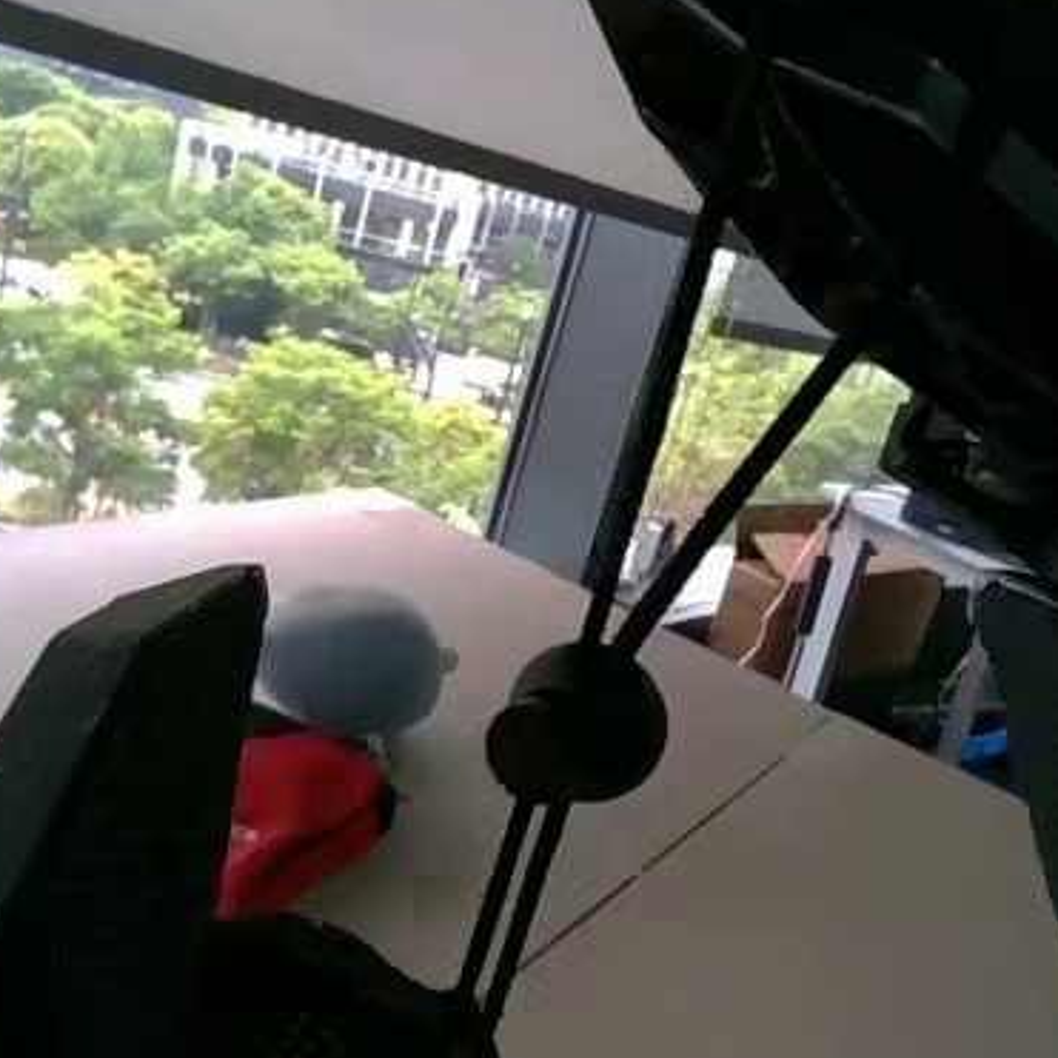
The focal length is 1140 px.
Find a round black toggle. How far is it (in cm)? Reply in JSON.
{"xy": [583, 725], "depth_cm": 11.6}
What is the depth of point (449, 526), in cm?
81.9
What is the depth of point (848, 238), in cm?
11.3
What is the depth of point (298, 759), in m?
0.400
